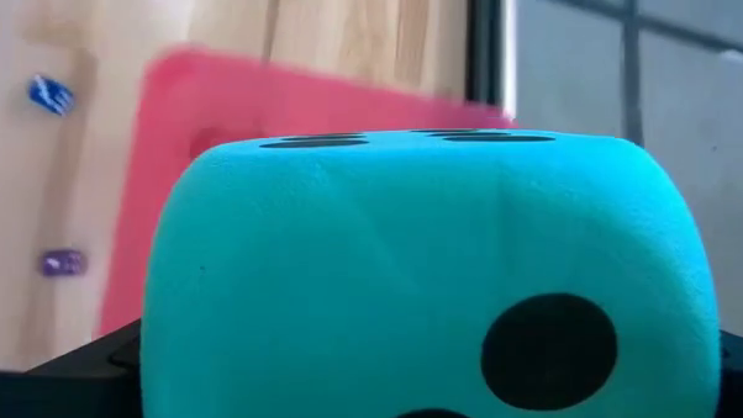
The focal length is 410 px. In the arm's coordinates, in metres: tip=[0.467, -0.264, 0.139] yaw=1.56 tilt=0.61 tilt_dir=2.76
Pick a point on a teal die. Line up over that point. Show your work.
Teal die: pixel (432, 285)
Going straight down, the gripper lands at: (404, 290)
Gap right in the picture ≈ -0.016 m, after correcting for the viewing angle (in raw pixels, the point is right of the landing spot)
Gap up in the picture ≈ -0.002 m
Picture right, in the arm's axes = (cos(yaw), sin(yaw)) = (cos(1.56), sin(1.56)) = (0.011, 1.000)
Picture up, in the arm's axes = (-sin(yaw), cos(yaw)) = (-1.000, 0.011)
Move = gap right * picture right + gap up * picture up = -0.016 * (0.011, 1.000) + (-0.002) * (-1.000, 0.011) = (0.002, -0.016) m
New position = tip + move = (0.467, -0.264) + (0.002, -0.016) = (0.469, -0.280) m
Distance to move = sqrt(0.002^2 + (-0.016)^2) = 0.016 m
Lined up before moving (within 0.02 m)? 0.016 < 0.02, so yes
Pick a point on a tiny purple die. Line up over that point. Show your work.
Tiny purple die: pixel (62, 260)
Going straight down, the gripper lands at: (404, 290)
Gap right in the picture ≈ -0.134 m
Gap up in the picture ≈ 0.016 m
Picture right, in the arm's axes = (cos(yaw), sin(yaw)) = (cos(1.56), sin(1.56)) = (0.011, 1.000)
Picture up, in the arm's axes = (-sin(yaw), cos(yaw)) = (-1.000, 0.011)
Move = gap right * picture right + gap up * picture up = -0.134 * (0.011, 1.000) + 0.016 * (-1.000, 0.011) = (-0.017, -0.134) m
New position = tip + move = (0.467, -0.264) + (-0.017, -0.134) = (0.450, -0.398) m
Distance to move = sqrt((-0.017)^2 + (-0.134)^2) = 0.135 m
Lined up before moving (within 0.02 m)? 0.135 >= 0.02, so no
